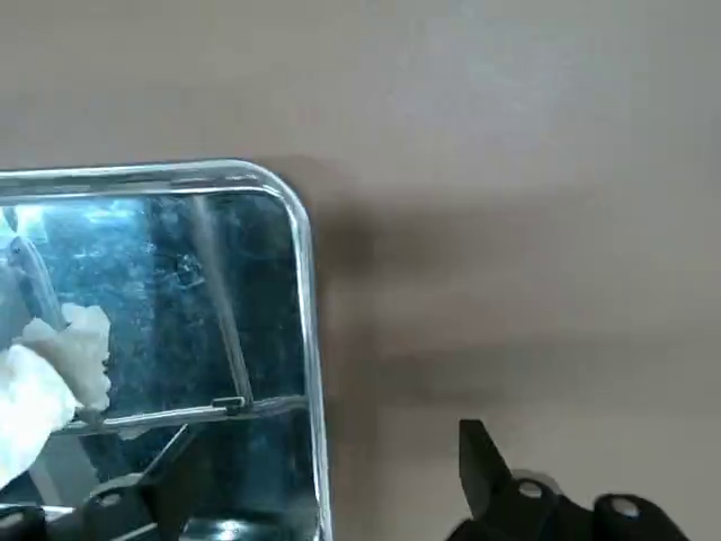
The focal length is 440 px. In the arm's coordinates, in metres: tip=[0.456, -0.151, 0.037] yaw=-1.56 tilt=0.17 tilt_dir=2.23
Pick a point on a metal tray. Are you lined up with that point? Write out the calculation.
Metal tray: pixel (194, 250)
Spot straight below the gripper: (352, 382)
Offset right in the picture ≈ -0.064 m
Offset up in the picture ≈ 0.058 m
Picture right, in the arm's axes = (cos(yaw), sin(yaw)) = (cos(-1.56), sin(-1.56)) = (0.011, -1.000)
Picture up, in the arm's axes = (-sin(yaw), cos(yaw)) = (1.000, 0.011)
Move = offset right × picture right + offset up × picture up = -0.064 × (0.011, -1.000) + 0.058 × (1.000, 0.011) = (0.057, 0.065) m
New position = tip + move = (0.456, -0.151) + (0.057, 0.065) = (0.513, -0.086) m
Length of the move = √(0.057² + 0.065²) = 0.086 m
Lined up (within 0.02 m)? 0.086 ≥ 0.02, so no
